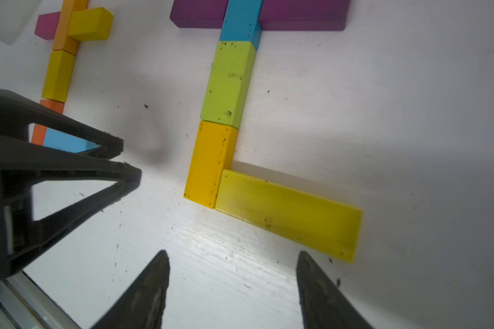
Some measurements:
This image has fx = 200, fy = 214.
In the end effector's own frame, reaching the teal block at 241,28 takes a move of 1 centimeter to the right, 9 centimeters up and 12 centimeters forward.
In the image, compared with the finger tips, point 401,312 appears lower.
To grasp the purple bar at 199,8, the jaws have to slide left.
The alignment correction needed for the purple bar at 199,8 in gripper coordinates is 3 centimeters to the left and 11 centimeters up.
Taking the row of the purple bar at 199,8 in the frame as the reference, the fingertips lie below it.
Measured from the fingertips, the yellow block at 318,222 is 6 centimeters away.
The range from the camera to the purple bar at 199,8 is 18 centimeters.
